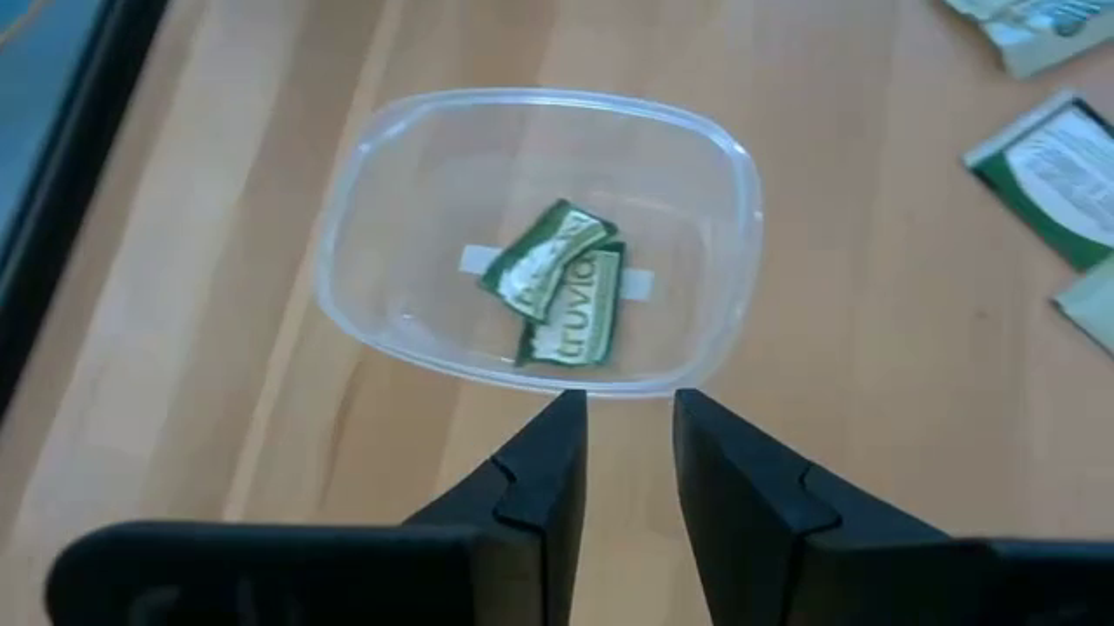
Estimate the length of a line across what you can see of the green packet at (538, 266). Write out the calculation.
Real size ~ 4.6 cm
Opposite edges: (508, 304), (583, 211)
Size in pixels = sqrt((583 - 508)**2 + (304 - 211)**2) = 119 px
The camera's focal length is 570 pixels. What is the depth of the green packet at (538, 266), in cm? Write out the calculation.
Distance from the camera = focal length * real size / size in pixels = 570 * 4.6 / 119 = 22.0 cm
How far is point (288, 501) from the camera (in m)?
0.231
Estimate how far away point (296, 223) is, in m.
0.263
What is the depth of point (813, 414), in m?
0.190
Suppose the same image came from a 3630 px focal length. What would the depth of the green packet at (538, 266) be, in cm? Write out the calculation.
Distance from the camera = focal length * real size / size in pixels = 3630 * 4.6 / 119 = 140.3 cm
